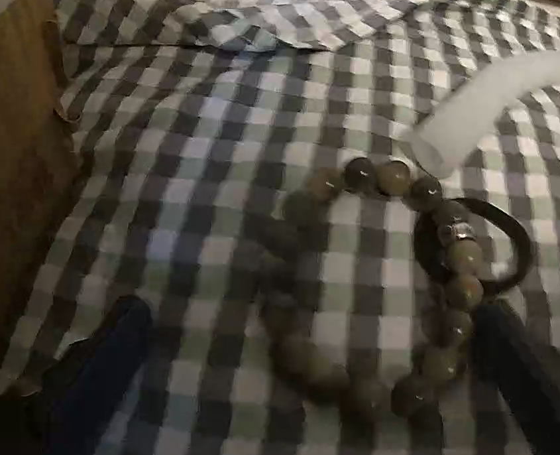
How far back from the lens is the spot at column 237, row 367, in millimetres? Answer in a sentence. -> From where the picture was taken, the spot at column 237, row 367 is about 103 mm away.
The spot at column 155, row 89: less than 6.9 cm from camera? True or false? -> False.
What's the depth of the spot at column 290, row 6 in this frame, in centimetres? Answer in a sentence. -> From the viewpoint of this photo, the spot at column 290, row 6 is 19 cm away.
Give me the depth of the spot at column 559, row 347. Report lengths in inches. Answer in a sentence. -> The depth of the spot at column 559, row 347 is 4 in.
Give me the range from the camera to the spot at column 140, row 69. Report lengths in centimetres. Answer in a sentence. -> The depth of the spot at column 140, row 69 is 17 cm.
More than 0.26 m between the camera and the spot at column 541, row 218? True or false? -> False.
